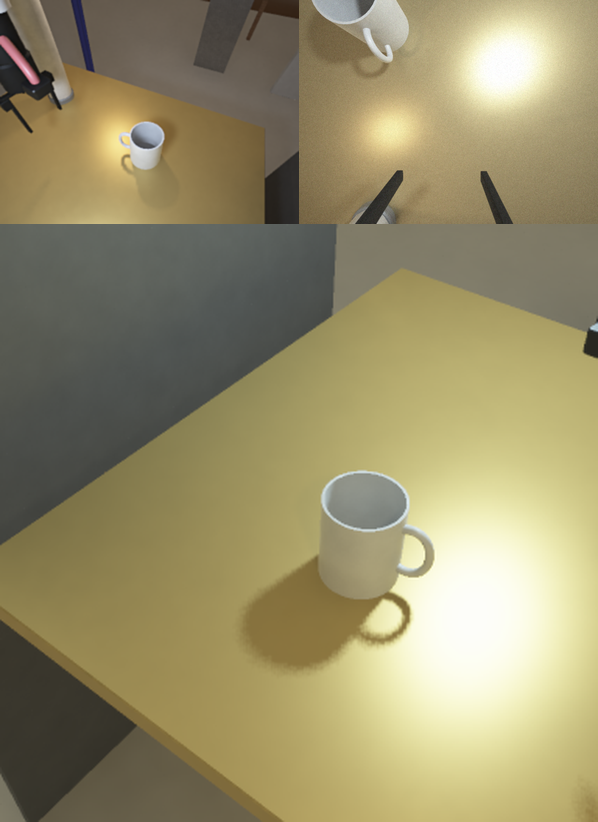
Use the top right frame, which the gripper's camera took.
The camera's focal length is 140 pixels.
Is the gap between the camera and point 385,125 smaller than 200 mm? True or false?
False.
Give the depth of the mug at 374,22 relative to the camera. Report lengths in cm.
The mug at 374,22 sits about 18.8 cm away.
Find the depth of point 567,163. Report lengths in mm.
Estimated at 278 mm.
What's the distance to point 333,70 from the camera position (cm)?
The camera is 28.8 cm from point 333,70.
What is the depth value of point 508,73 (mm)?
270 mm.
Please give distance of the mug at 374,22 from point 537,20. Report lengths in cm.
They're about 27.5 cm apart.
